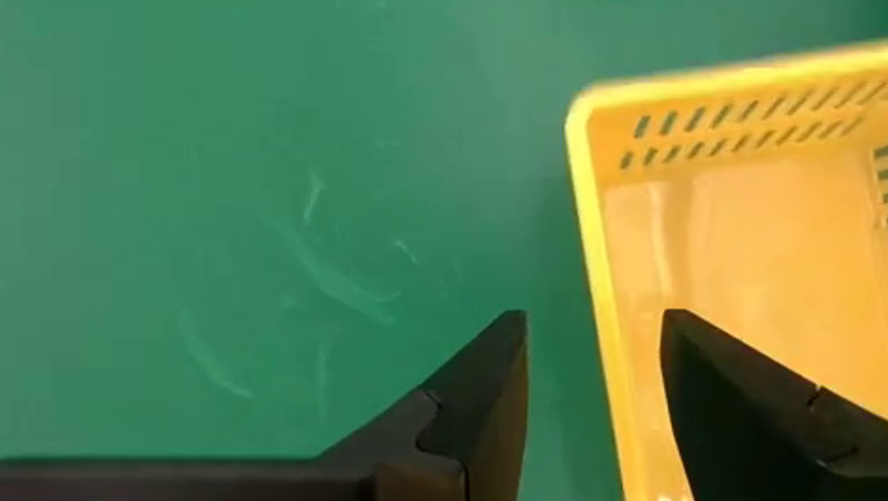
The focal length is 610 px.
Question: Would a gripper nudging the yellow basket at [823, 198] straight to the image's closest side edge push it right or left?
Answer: right

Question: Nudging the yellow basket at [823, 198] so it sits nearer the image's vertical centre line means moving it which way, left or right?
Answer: left

